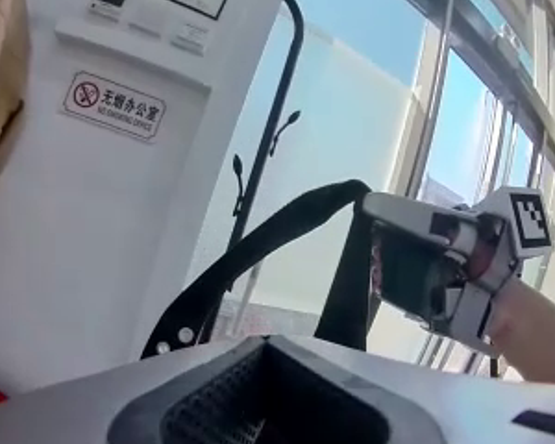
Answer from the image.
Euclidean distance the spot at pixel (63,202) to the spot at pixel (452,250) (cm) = 79.1
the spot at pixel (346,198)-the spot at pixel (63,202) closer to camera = spot at pixel (346,198)
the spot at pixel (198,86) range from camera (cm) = 65.1
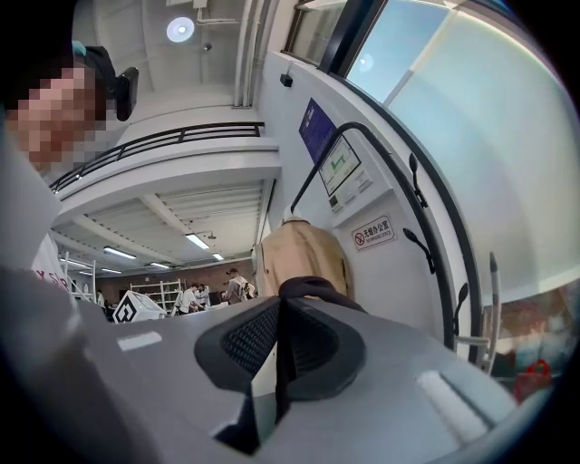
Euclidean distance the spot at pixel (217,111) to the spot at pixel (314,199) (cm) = 322.6
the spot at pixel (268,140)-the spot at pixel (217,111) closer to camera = spot at pixel (268,140)
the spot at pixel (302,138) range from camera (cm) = 98.9
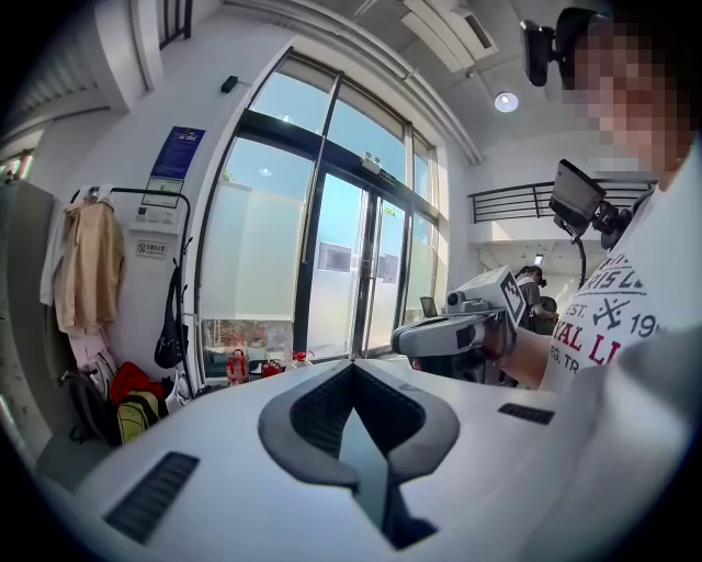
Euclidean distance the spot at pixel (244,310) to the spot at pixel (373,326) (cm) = 163.4
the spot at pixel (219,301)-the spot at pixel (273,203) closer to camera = spot at pixel (219,301)
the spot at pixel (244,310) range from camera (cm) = 142.9
